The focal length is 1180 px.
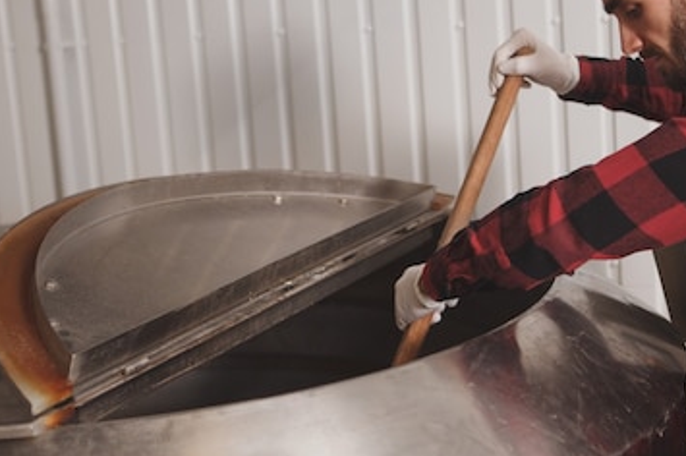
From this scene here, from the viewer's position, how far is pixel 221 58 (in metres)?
2.74

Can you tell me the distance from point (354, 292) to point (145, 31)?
104 centimetres

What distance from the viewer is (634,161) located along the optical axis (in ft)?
4.39

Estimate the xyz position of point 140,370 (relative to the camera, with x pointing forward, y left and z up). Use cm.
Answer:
(138, 24, -17)

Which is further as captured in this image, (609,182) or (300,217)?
(300,217)

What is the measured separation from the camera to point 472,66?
2475 millimetres

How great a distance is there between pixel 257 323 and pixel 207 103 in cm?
130

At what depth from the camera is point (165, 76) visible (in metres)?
2.82

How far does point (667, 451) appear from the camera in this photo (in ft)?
4.80

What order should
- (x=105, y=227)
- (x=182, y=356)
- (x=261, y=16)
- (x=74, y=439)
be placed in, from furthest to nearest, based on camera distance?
(x=261, y=16) → (x=105, y=227) → (x=182, y=356) → (x=74, y=439)

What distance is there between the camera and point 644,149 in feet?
4.39

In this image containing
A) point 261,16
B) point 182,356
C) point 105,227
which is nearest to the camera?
point 182,356

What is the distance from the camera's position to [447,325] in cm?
202

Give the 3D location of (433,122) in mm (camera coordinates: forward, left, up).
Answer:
(2529, -195, 226)

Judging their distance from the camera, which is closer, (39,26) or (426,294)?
(426,294)

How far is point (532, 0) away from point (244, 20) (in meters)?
0.69

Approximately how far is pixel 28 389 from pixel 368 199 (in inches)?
34.4

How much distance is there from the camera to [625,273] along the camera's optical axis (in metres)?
2.40

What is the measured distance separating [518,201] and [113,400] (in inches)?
20.7

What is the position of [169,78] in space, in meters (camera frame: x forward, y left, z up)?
(2.81, 0.41, 0.35)

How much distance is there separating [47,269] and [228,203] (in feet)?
1.53

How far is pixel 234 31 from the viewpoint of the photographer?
8.93 ft

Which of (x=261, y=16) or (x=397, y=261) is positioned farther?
(x=261, y=16)
